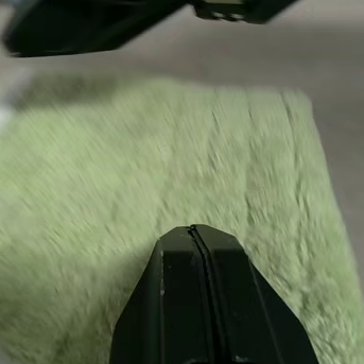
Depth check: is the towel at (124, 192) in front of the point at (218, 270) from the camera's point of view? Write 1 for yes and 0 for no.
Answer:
0
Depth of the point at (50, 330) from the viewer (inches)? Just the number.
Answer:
3.2
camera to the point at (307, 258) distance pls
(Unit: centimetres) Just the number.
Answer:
10.2
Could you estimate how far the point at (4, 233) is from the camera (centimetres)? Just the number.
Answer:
9.7
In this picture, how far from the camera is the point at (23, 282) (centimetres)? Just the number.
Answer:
8.8
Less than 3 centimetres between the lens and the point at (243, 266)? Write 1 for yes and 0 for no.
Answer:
0
